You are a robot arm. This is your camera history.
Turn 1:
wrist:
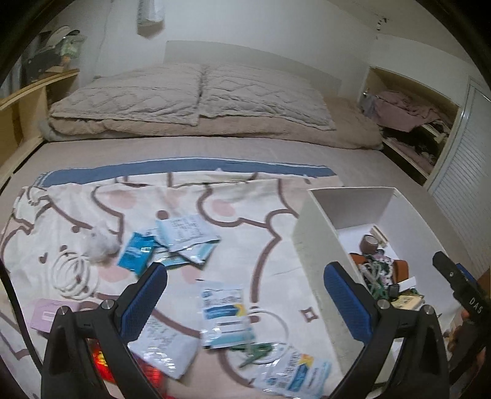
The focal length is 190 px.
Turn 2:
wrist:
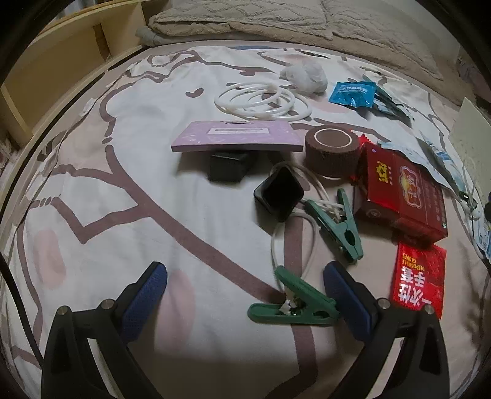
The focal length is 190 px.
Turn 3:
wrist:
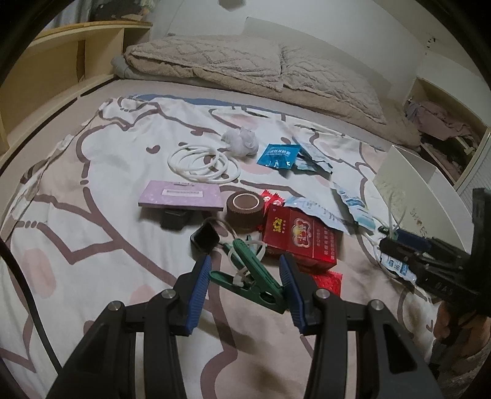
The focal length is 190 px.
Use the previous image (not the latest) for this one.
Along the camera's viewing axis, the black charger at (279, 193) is 10.5 cm out.
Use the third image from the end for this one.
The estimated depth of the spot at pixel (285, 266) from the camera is 30.5 cm.
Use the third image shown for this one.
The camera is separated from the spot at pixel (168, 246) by 18.1 cm.
